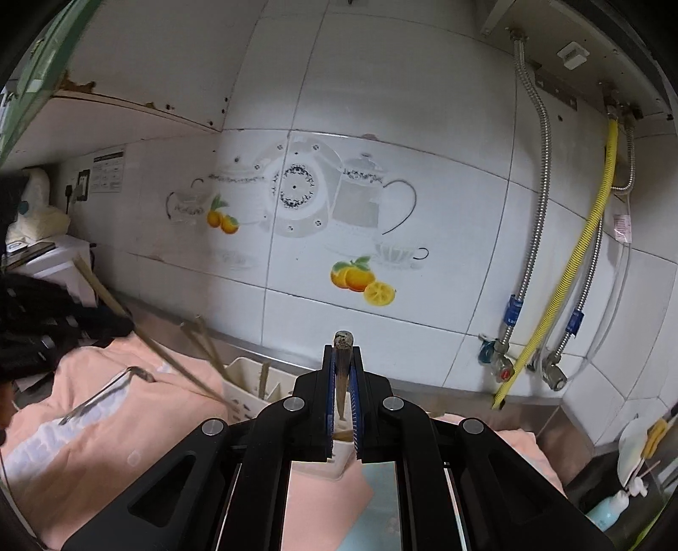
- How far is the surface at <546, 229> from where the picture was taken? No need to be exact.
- 12 in
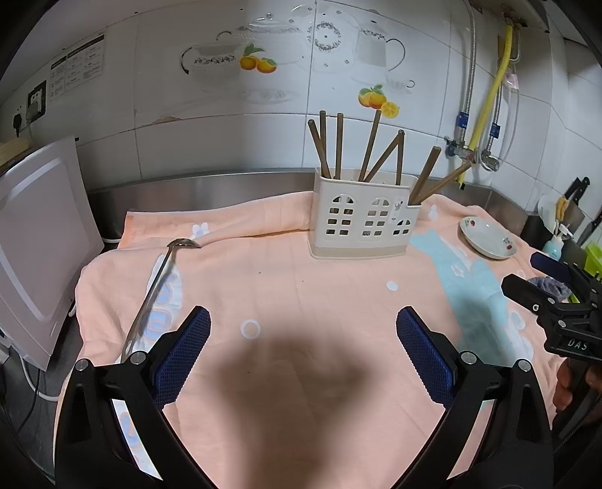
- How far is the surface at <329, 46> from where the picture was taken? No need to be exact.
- 12 in
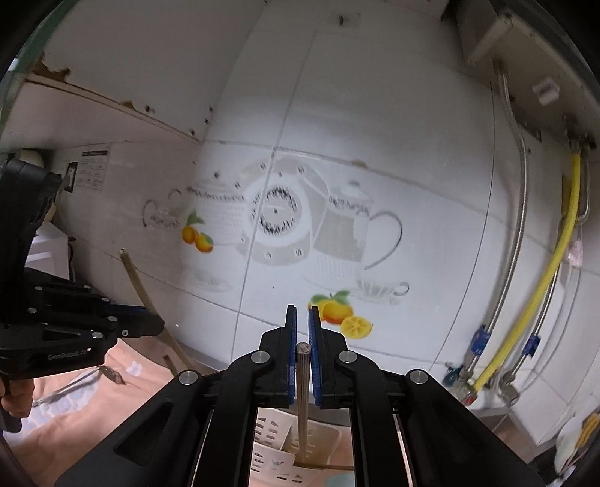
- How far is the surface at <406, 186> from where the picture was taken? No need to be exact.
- 11 in
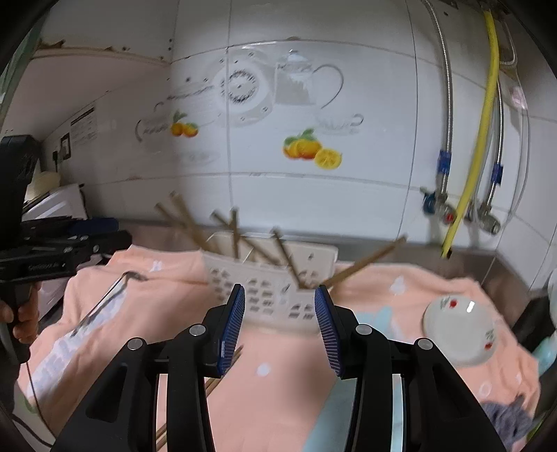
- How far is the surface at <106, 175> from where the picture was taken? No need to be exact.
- 17 in
